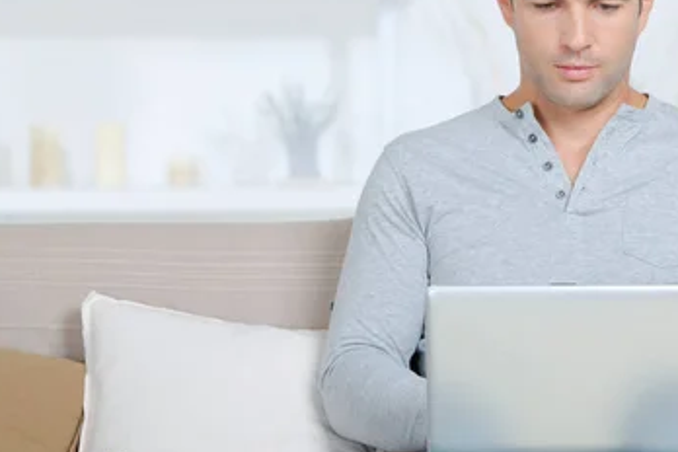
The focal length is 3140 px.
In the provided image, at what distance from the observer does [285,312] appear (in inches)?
153

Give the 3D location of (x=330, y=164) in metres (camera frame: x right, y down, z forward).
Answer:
(-0.02, -0.15, 7.68)

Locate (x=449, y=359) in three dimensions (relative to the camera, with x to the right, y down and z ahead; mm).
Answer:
(97, 117, 2760)

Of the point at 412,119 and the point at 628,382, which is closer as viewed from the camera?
the point at 628,382

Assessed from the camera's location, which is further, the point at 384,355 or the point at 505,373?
the point at 384,355

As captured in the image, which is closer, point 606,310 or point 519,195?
point 606,310

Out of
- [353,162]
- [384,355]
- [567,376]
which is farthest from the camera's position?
[353,162]

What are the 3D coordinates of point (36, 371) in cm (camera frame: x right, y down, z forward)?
(-36, 17, 372)

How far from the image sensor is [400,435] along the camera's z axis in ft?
10.8

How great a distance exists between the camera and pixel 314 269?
12.8ft

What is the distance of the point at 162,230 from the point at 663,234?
0.76 metres

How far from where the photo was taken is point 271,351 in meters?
3.68

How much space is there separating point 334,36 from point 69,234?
3.75 meters

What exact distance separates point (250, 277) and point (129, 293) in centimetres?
15

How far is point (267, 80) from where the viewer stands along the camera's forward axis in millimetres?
7643

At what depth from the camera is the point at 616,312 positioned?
2731 millimetres

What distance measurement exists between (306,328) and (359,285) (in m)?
0.38

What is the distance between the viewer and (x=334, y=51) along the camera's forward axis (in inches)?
301

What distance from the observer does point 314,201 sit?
720 cm

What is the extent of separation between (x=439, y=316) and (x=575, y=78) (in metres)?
0.78

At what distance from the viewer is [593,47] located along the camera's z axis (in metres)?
3.46

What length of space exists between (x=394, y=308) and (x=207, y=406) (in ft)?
0.90

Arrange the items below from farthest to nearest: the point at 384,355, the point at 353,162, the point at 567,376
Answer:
the point at 353,162 → the point at 384,355 → the point at 567,376
